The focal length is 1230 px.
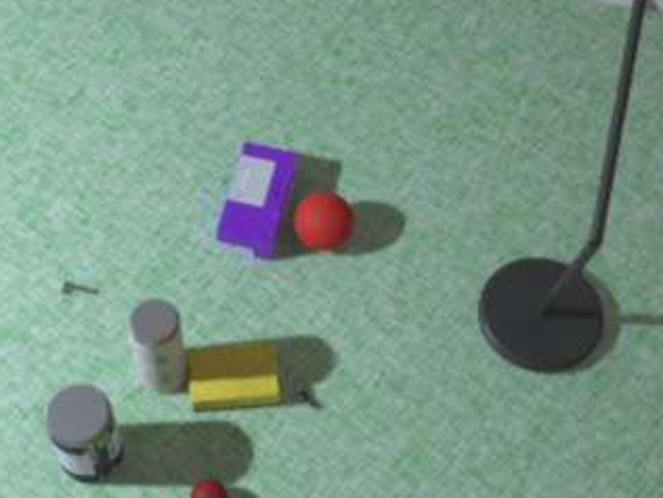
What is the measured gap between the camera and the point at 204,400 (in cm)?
127.9

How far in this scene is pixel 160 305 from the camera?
1.214 metres

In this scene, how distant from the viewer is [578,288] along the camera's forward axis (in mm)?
1381

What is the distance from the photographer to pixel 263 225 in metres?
1.366

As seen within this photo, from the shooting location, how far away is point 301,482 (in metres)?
1.275
